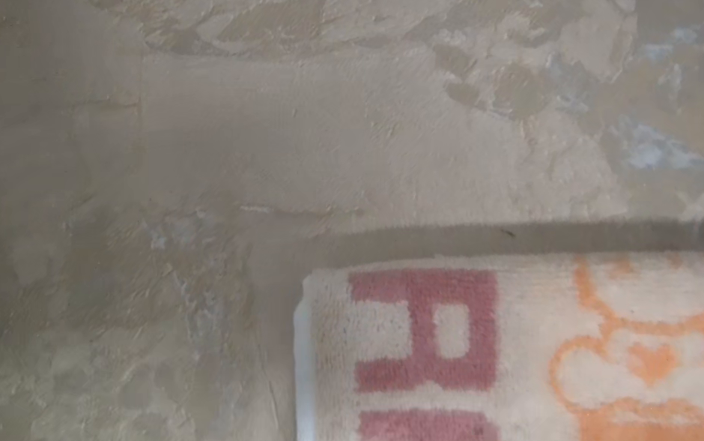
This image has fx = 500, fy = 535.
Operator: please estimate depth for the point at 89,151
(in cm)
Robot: 18.8
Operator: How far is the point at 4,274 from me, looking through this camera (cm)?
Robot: 18.6
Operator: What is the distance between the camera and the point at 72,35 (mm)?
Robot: 194
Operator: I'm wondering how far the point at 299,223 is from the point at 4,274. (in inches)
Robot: 4.6
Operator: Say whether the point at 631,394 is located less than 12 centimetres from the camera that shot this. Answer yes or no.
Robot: No.
